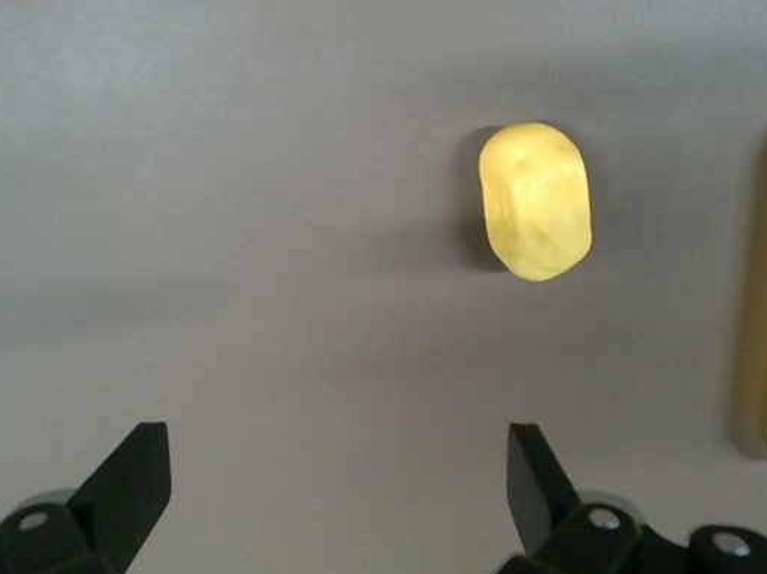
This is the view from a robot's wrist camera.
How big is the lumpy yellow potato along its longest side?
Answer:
8.3 cm
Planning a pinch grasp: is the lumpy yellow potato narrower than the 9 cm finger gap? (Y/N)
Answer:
Y
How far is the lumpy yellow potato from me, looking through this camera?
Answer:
29.1 cm
